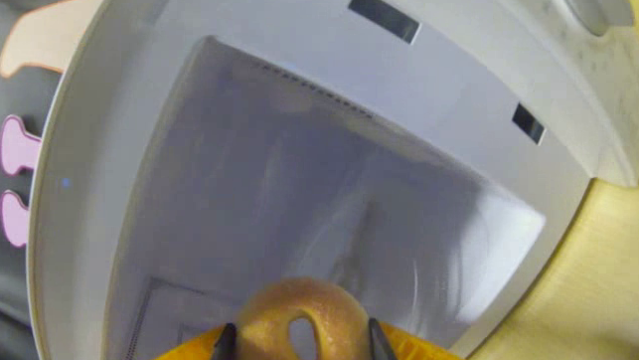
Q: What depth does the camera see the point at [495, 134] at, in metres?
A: Roughly 0.109 metres.
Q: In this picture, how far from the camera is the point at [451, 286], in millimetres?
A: Roughly 170 millimetres.
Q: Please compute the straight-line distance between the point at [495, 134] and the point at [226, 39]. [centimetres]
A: Roughly 10.1 centimetres.
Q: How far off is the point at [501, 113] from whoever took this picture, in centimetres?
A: Roughly 10.6 centimetres.
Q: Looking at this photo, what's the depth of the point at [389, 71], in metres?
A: Roughly 0.092 metres.
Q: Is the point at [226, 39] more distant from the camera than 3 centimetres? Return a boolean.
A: True
